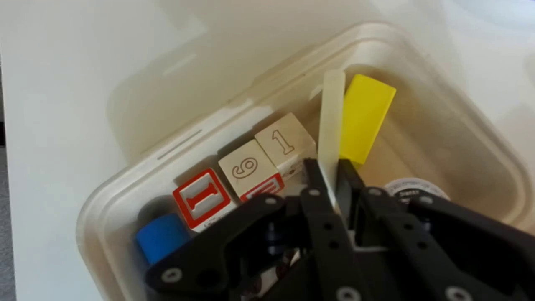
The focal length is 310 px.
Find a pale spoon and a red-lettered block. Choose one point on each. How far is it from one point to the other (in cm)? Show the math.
Pale spoon: pixel (332, 118), depth ≈ 16.1 cm
Red-lettered block: pixel (204, 200), depth ≈ 18.8 cm
Difference in the image plane ≈ 8.7 cm
Depth difference = 18.8 - 16.1 = 2.7 cm
Distance = sqrt(difference in the image plane^2 + depth difference^2) = sqrt(8.7^2 + 2.7^2) = 9.1 cm
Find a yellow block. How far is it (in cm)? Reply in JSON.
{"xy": [367, 117], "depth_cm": 19.1}
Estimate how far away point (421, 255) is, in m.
0.084
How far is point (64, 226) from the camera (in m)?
0.230
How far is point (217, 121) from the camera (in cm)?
17.5
